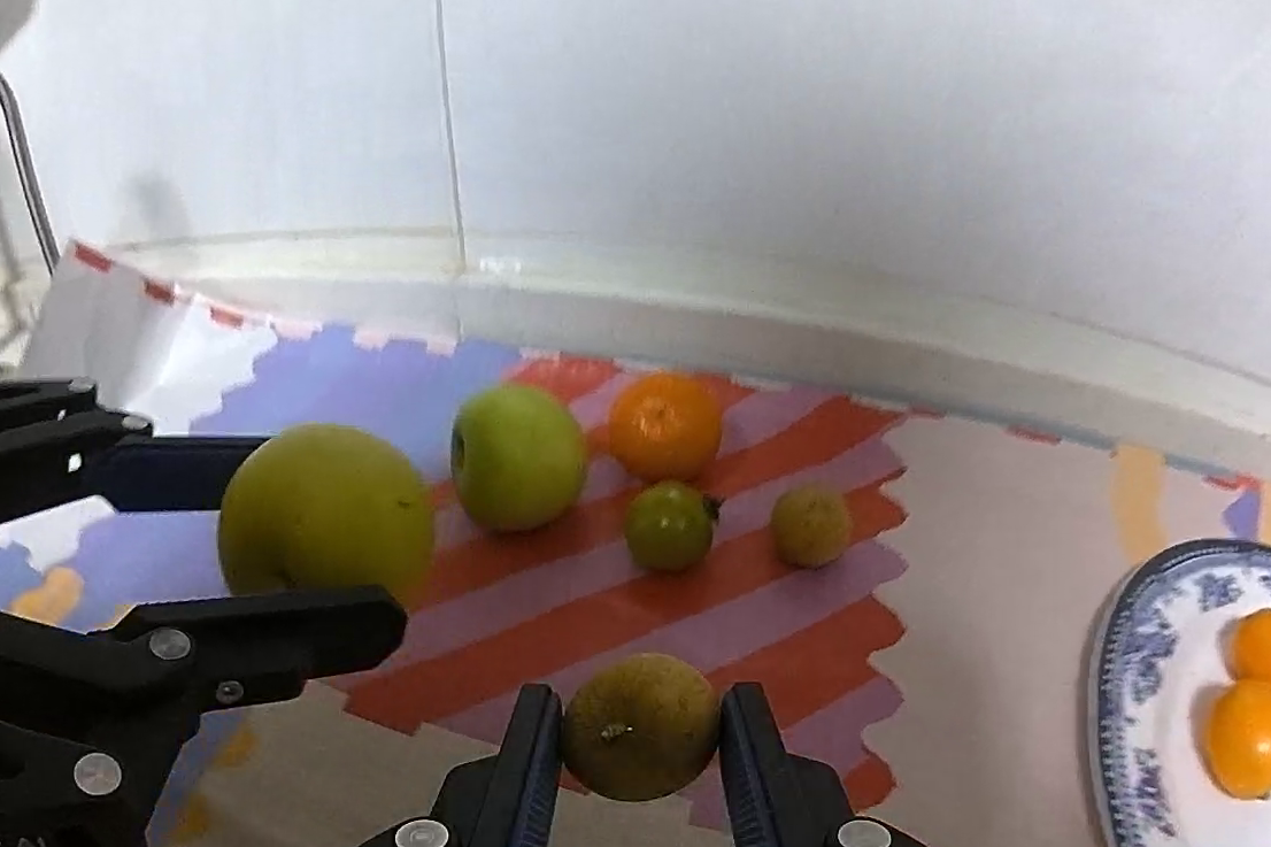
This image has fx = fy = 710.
- Is the small brownish-green fruit at pixel [639, 730] narrower than a width of 1 centimeter?
(A) No
(B) Yes
- A
- Is the 1 centimeter finger gap wide enough to fit the small green fruit at pixel [671, 523]?
(A) No
(B) Yes
- A
- The small green fruit at pixel [671, 523] is where the small brownish-green fruit at pixel [639, 730] needs to go. Does it have to move closer to the camera or farther from the camera?
(A) closer
(B) farther
- B
